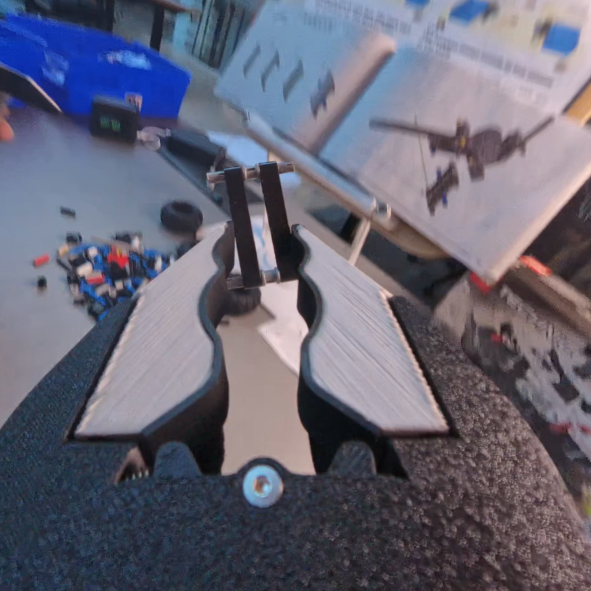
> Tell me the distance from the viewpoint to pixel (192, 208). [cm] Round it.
I'd say 46 centimetres.
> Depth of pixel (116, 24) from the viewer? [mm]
Looks like 3865 millimetres.
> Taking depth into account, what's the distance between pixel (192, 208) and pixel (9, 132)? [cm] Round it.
Roughly 24 centimetres.
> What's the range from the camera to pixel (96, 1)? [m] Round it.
The camera is 2.97 metres from pixel (96, 1).
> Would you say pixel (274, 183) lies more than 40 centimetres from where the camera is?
No
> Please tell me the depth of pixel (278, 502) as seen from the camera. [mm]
It's roughly 54 millimetres from the lens.
